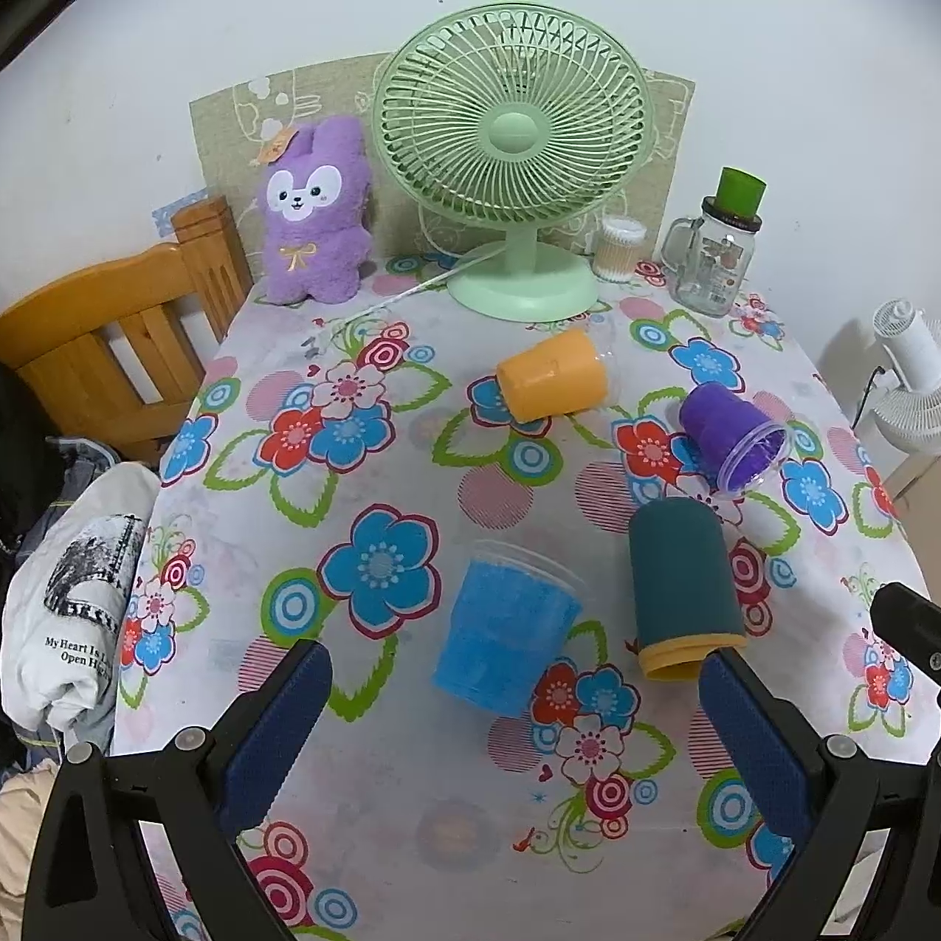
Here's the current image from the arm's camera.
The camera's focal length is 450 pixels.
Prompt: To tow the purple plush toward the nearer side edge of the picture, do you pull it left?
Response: yes

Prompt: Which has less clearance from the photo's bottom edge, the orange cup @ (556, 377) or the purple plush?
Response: the orange cup

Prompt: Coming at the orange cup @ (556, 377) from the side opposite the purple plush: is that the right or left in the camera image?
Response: right

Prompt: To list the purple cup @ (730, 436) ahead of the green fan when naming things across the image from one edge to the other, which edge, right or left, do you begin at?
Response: right

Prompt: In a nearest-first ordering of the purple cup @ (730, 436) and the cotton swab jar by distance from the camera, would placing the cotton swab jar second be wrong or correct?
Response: correct

